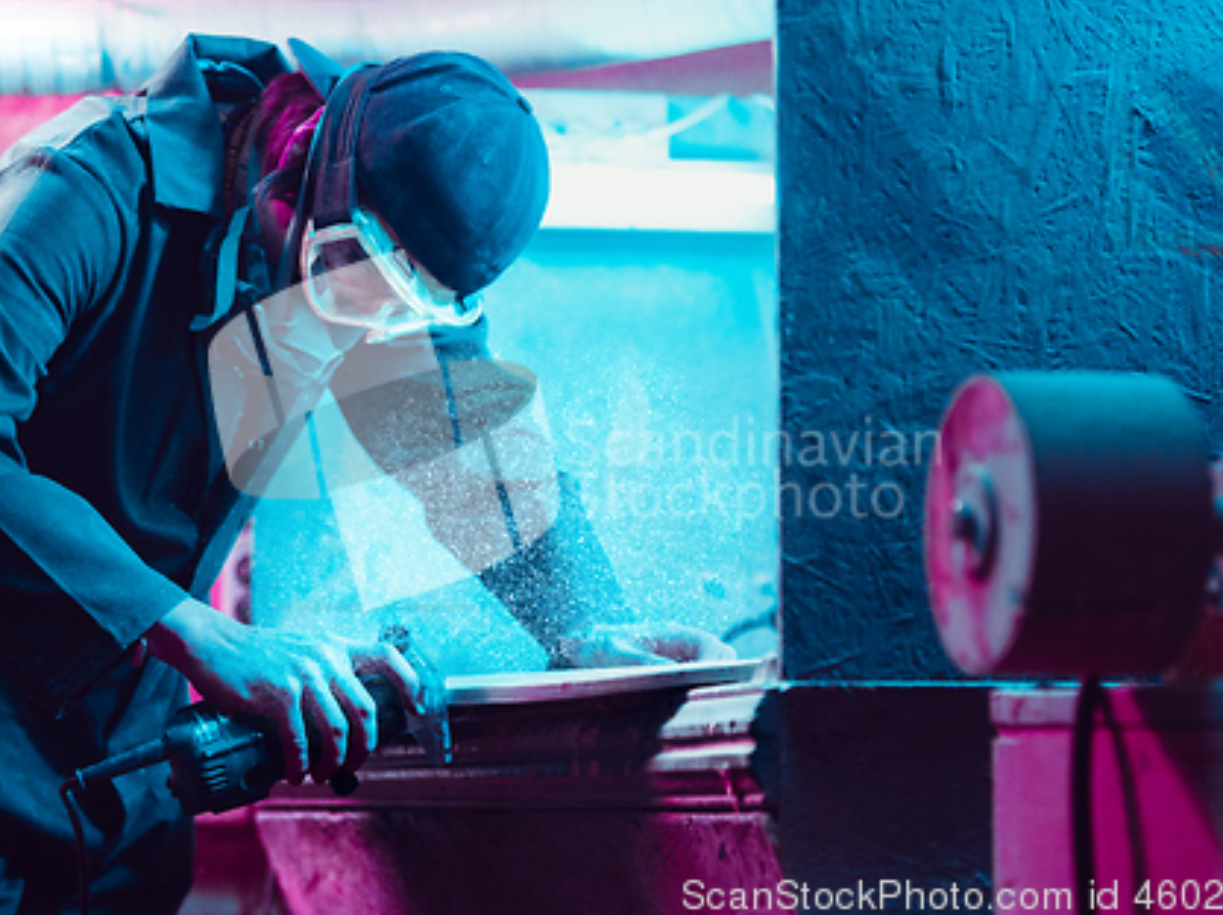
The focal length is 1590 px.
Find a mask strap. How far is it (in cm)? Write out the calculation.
Pixel: (315, 153)
Edge pixels: (285, 271), (365, 65)
Apparent span = √((365 - 285)² + (271 - 65)²) = 221 px
Actual span ≈ 15.9 cm
Depth = focal length · actual span / apparent span = 1590 · 15.9 / 221 = 114.4 cm
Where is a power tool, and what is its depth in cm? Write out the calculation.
Pixel: (256, 752)
Edge pixels: (68, 807), (444, 696)
Apparent span = √((444 - 68)² + (807 - 696)²) = 392 px
Actual span ≈ 25.4 cm
Depth = focal length · actual span / apparent span = 1590 · 25.4 / 392 = 103.0 cm
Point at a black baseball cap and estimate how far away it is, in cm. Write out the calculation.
Pixel: (435, 162)
Edge pixels: (294, 51), (535, 230)
Apparent span = √((535 - 294)² + (230 - 51)²) = 300 px
Actual span ≈ 21.7 cm
Depth = focal length · actual span / apparent span = 1590 · 21.7 / 300 = 115.0 cm
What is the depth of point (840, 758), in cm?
91.5
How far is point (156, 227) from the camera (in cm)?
115.8
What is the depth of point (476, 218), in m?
1.157
